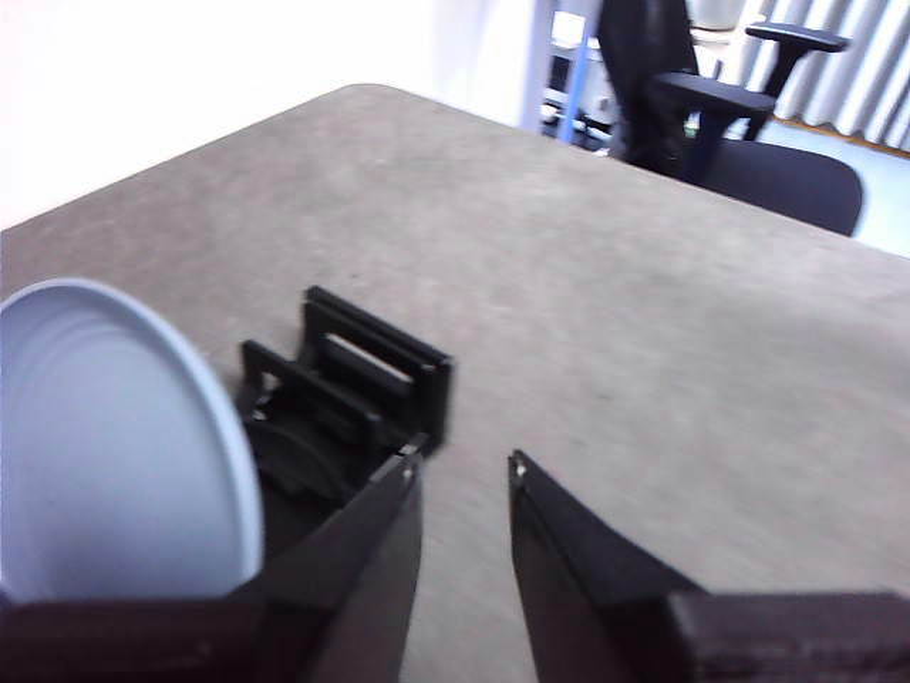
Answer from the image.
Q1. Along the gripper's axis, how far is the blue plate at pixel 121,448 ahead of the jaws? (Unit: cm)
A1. approximately 13.9 centimeters

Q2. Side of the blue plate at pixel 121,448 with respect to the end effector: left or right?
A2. left

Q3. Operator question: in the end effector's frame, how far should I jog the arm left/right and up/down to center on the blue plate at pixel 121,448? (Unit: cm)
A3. 15.3 centimeters to the left, 7.4 centimeters down

